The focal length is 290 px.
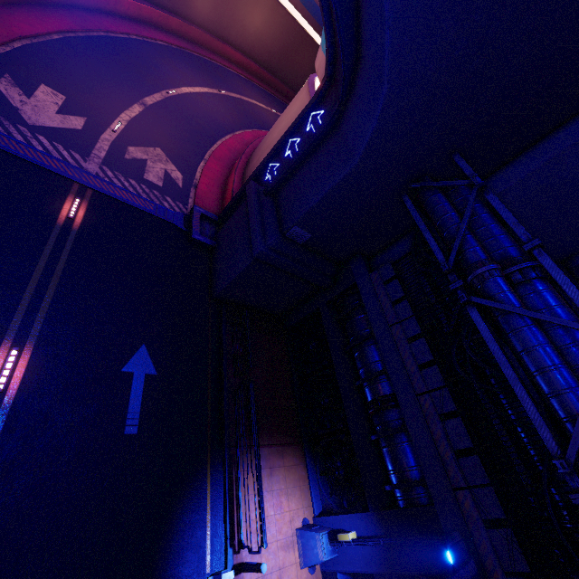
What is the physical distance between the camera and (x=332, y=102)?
11242mm

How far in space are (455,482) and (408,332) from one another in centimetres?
452

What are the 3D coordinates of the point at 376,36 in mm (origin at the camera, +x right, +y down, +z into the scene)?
(2233, -6469, 7406)

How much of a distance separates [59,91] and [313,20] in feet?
116

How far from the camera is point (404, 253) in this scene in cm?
1236

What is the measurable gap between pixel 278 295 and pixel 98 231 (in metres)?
7.97

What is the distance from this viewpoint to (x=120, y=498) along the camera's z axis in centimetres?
782

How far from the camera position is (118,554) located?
285 inches

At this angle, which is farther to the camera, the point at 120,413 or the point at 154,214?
the point at 154,214

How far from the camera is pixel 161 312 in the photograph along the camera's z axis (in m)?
11.5

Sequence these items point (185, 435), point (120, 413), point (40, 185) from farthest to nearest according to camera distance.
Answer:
point (40, 185) → point (185, 435) → point (120, 413)

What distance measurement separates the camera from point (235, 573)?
850 cm

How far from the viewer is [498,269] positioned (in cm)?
775

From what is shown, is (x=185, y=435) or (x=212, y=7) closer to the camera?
(x=185, y=435)

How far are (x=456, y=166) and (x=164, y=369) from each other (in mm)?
12553

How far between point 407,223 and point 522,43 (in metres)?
5.91

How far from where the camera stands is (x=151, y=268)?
40.3 feet

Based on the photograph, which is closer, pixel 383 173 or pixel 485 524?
pixel 485 524

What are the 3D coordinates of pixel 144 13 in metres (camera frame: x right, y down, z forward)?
(-11.79, -22.44, 23.50)

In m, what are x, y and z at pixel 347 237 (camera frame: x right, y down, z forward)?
(2.45, -2.19, 12.18)

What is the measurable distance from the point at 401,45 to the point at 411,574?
14.0 metres

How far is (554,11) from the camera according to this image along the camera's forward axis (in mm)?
6871

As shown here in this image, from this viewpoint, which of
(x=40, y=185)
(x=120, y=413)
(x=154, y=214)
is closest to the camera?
(x=120, y=413)
